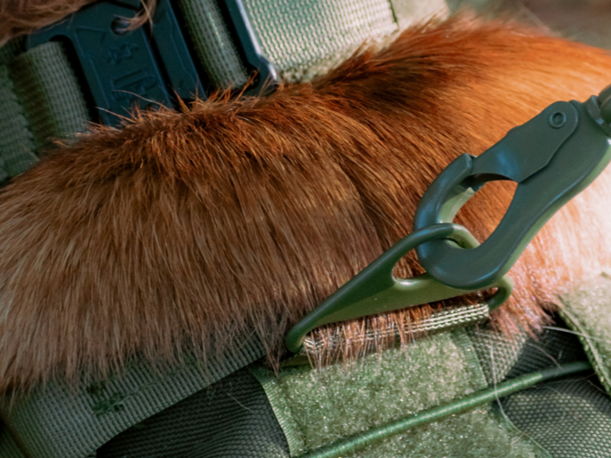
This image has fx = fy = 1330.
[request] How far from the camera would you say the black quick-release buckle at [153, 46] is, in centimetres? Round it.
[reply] The camera is 42 centimetres from the black quick-release buckle at [153, 46].
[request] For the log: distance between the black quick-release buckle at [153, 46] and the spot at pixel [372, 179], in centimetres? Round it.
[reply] About 8 centimetres apart.
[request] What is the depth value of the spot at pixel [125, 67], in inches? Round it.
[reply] The spot at pixel [125, 67] sits about 16 inches away.
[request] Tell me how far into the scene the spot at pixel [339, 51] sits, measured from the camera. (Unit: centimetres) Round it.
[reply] Approximately 43 centimetres.
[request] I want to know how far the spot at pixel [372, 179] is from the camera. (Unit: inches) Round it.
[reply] Around 16 inches.
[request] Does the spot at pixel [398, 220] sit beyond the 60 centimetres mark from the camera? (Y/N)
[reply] N
